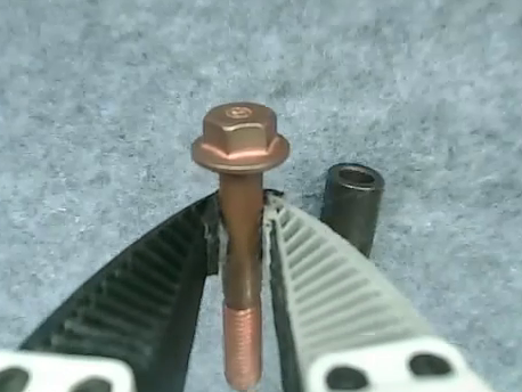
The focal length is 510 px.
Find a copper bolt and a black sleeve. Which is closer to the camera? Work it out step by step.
Copper bolt: pixel (239, 192), depth ≈ 11.4 cm
Black sleeve: pixel (352, 204), depth ≈ 15.4 cm
Comparison: 11.4 < 15.4
Closer to the camera: copper bolt
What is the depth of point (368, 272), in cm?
9.6
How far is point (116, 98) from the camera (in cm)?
16.4
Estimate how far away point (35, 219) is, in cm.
18.2
